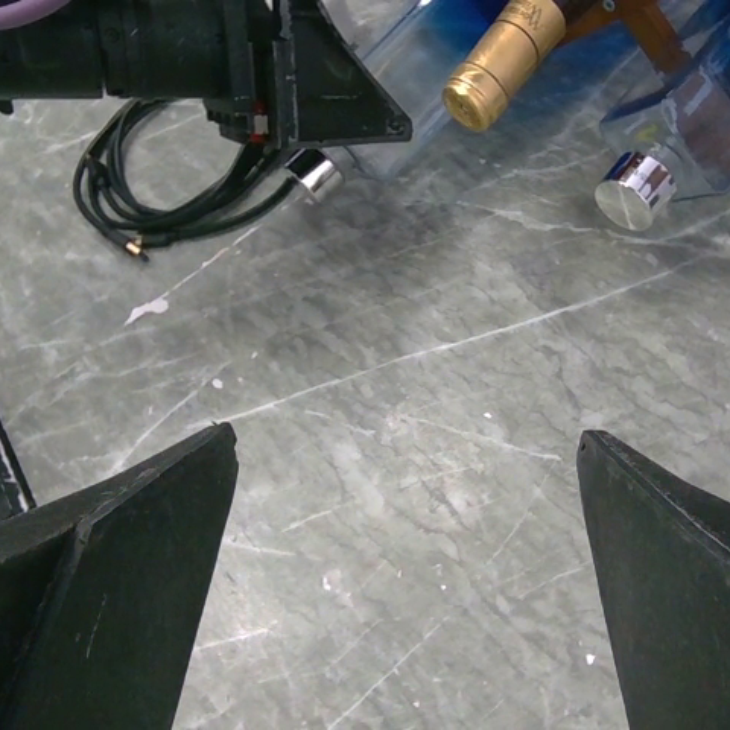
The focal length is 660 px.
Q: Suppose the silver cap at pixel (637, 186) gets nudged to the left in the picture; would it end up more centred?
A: yes
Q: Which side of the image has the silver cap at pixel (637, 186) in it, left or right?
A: right
